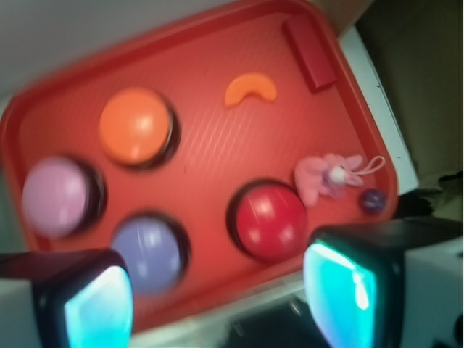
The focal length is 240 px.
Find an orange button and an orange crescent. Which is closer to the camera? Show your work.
Orange button: at (135, 121), depth ≈ 24.5 cm
Orange crescent: at (257, 83), depth ≈ 27.3 cm
Compare the depths: 24.5 < 27.3
Closer: orange button
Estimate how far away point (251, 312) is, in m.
0.25
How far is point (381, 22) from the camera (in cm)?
27.3
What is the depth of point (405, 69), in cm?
26.6
